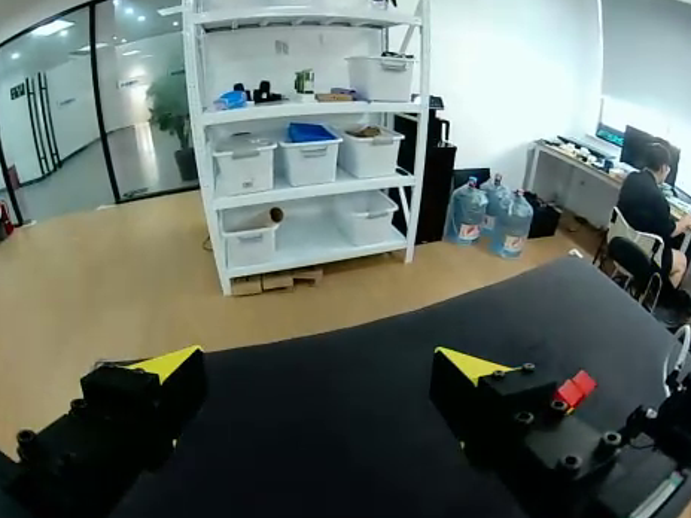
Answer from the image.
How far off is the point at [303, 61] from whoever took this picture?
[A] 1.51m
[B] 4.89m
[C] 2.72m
[A]
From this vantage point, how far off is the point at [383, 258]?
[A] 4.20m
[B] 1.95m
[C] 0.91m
[B]
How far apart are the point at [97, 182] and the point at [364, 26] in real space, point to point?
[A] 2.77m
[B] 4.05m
[A]
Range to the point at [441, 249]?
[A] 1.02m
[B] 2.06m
[B]
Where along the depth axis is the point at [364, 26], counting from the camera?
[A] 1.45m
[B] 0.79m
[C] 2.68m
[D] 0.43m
[A]
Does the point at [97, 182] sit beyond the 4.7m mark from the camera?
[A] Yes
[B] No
[B]
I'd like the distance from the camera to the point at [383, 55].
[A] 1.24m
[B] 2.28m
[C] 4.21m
[A]
